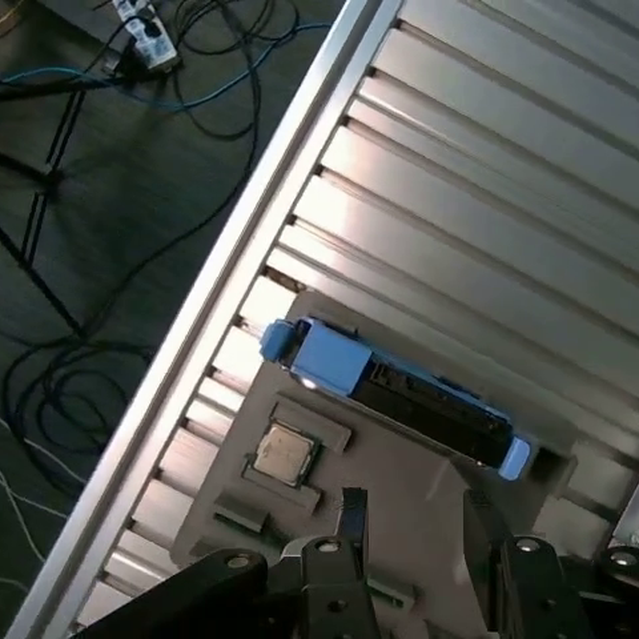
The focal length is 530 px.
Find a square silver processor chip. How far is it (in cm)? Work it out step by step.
Position in the image: (284, 453)
Edge pixels: (259, 443), (308, 465)
Size in pixels = √((308 - 259)² + (465 - 443)²) = 54 px
Real size ≈ 3.5 cm
Distance from the camera = focal length × real size / size in pixels = 530 × 3.5 / 54 = 34.4 cm
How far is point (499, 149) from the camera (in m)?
0.374
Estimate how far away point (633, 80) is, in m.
0.377
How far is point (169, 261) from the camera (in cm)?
117.8
